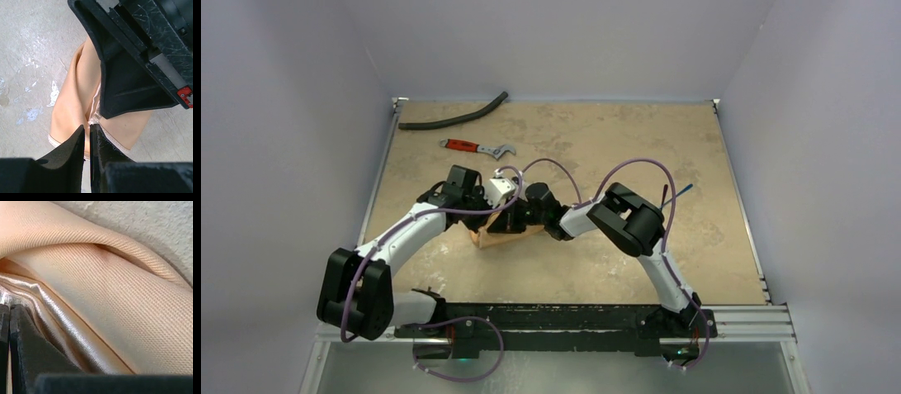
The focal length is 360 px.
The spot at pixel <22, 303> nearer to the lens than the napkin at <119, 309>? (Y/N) N.
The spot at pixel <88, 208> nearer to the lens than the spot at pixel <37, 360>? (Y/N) N.
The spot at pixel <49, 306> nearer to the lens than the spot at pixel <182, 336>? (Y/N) N.
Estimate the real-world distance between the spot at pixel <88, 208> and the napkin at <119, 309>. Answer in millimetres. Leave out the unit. 37
